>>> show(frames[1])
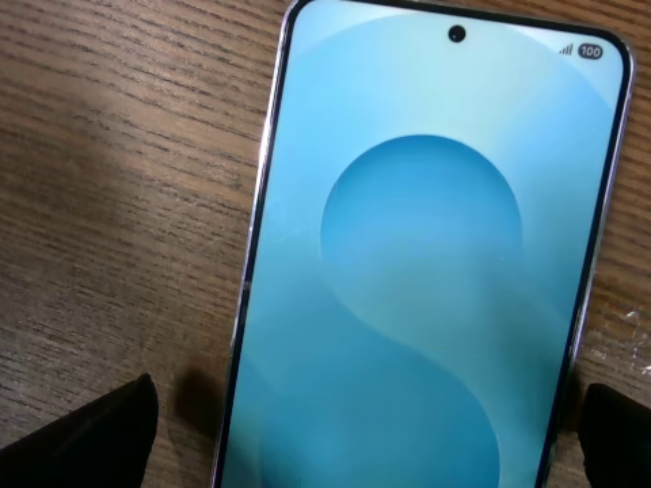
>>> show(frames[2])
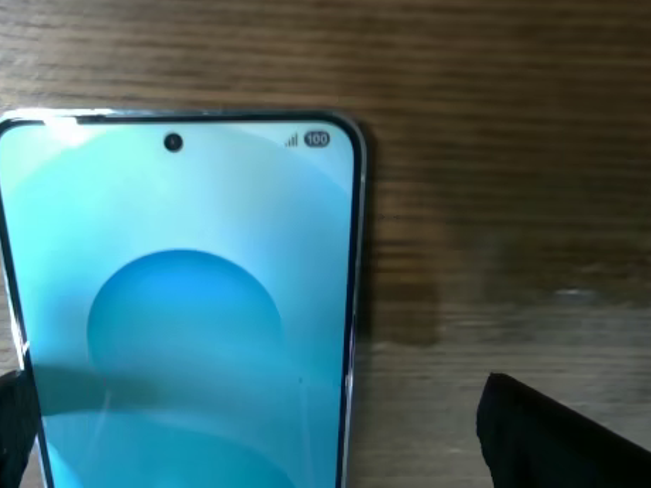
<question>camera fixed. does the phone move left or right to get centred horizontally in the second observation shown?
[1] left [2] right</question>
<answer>2</answer>
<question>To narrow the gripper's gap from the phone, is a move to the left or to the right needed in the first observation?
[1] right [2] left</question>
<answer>1</answer>
